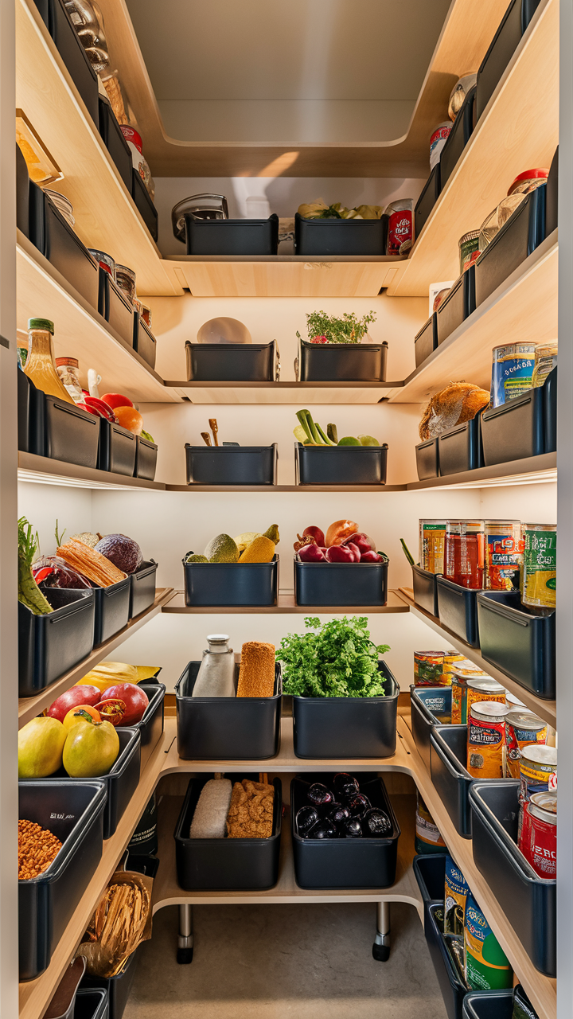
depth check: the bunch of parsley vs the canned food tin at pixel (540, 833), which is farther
bunch of parsley
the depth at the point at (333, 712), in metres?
1.42
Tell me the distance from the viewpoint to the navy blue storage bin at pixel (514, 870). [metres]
0.83
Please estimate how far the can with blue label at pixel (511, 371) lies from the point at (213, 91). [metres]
1.35
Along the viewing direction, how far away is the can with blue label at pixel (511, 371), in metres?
0.97
